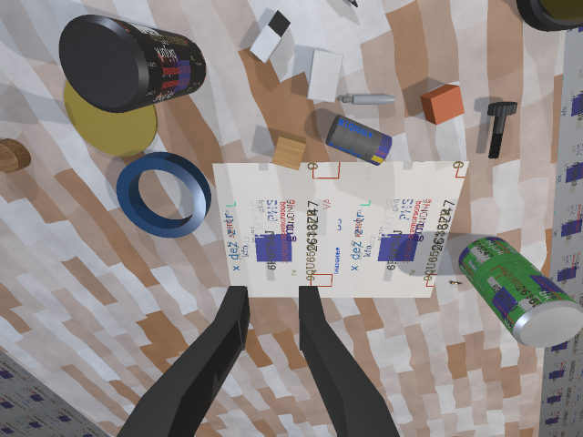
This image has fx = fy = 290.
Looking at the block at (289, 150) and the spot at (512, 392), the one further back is the spot at (512, 392).
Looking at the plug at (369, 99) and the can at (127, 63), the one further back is the plug.
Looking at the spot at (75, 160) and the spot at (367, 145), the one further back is the spot at (75, 160).
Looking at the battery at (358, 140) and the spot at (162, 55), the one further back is the battery at (358, 140).
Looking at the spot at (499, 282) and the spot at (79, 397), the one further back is the spot at (79, 397).
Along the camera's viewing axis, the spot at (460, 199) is 35.3 cm out.
